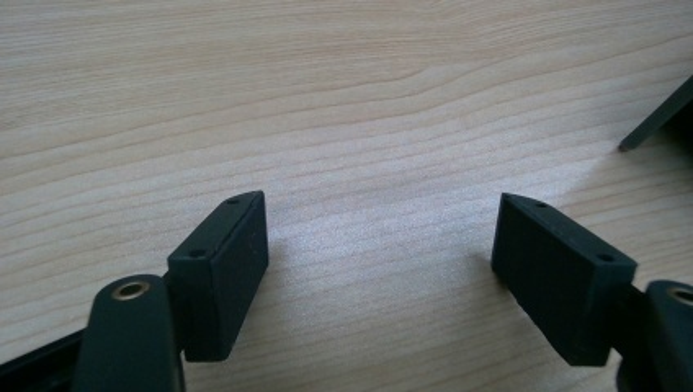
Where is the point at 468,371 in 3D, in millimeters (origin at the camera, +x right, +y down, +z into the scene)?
(32, 47, 94)

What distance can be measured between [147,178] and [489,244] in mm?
116

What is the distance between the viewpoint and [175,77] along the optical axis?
0.477ft

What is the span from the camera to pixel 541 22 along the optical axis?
0.16 m

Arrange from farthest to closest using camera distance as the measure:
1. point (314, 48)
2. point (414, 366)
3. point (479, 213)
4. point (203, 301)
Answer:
point (314, 48) → point (479, 213) → point (414, 366) → point (203, 301)

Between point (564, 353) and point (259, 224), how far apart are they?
0.07 metres

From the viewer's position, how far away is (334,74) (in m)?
0.15

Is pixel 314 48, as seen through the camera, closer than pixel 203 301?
No

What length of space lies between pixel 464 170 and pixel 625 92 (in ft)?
0.27

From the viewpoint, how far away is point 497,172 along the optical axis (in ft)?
0.41

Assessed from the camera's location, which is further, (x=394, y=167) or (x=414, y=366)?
(x=394, y=167)

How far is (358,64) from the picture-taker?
149 millimetres

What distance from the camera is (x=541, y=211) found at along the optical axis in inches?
3.18

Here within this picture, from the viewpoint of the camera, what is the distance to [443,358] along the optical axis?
0.314ft

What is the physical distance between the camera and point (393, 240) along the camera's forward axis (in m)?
0.11

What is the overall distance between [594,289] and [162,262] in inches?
4.35

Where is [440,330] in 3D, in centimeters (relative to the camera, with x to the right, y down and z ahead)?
(2.6, 3.8, 9.9)

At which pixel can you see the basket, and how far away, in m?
[657, 118], 0.111 m
